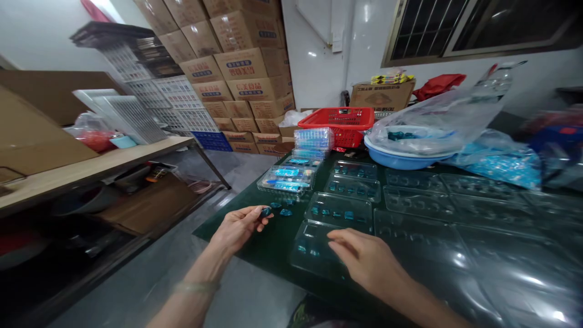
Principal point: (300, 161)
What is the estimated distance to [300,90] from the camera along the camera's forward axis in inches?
75.07

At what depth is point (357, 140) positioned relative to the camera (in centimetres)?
67.1

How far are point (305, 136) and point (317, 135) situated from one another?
0.155 ft

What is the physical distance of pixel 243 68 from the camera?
122.6cm

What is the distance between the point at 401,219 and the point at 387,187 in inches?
5.04

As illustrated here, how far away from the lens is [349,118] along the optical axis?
3.839ft

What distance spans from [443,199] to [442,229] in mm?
116

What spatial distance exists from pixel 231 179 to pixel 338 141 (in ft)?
5.009

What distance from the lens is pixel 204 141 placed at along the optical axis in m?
2.506

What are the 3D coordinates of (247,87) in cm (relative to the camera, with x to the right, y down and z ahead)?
(-50.5, -93.7, 136.8)

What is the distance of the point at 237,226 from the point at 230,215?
36mm

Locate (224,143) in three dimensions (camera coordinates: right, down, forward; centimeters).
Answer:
(-125.6, -38.1, 236.8)

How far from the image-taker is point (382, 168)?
1.718 ft

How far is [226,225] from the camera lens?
259 mm

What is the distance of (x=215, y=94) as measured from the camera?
1567 millimetres

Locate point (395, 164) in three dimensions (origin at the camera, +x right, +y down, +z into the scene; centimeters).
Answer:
(33.1, 1.6, 50.5)

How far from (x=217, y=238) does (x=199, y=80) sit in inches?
80.26

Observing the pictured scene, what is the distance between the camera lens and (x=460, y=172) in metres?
0.489
